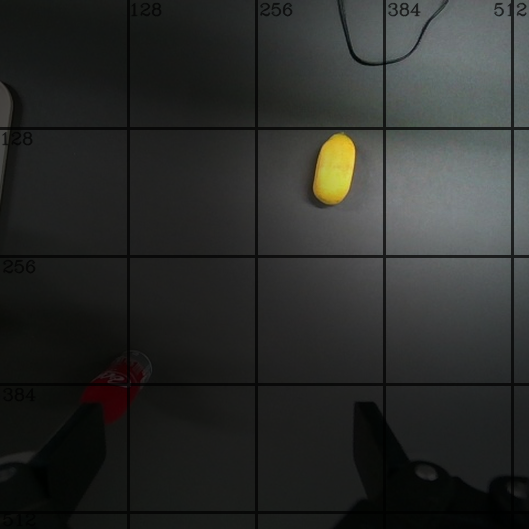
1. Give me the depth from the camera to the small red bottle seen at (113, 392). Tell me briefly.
About 0.470 meters from the camera.
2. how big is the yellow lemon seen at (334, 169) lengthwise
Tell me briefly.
Somewhere around 0.091 meters.
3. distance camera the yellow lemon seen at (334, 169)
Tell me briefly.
Somewhere near 0.514 meters.
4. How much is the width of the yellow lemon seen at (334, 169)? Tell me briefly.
About 0.048 meters across.
